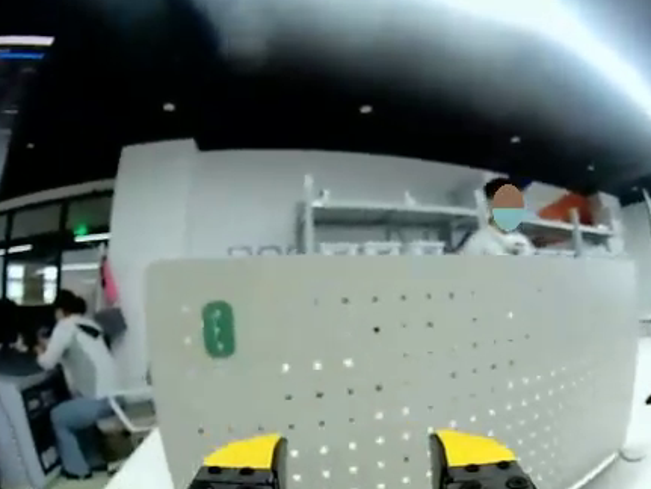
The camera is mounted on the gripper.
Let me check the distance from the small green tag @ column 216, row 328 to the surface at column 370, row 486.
approx. 19.9cm
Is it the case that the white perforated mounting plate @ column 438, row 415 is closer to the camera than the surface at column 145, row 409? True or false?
true
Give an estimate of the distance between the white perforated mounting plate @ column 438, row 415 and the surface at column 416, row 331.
approx. 8.7cm
